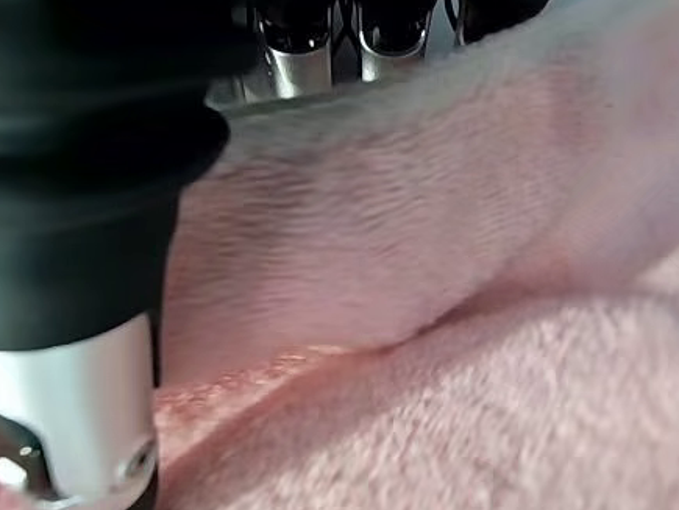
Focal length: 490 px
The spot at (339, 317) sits 4.1 inches from the camera.
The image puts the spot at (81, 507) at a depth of 2.9 inches.
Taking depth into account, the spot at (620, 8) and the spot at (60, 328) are 5.9 inches apart.
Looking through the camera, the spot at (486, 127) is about 4.3 inches away.
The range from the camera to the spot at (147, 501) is 3.3 inches.
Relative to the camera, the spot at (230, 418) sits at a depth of 3.9 inches.
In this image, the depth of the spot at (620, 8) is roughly 5.1 inches.
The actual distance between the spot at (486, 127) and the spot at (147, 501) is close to 3.9 inches.
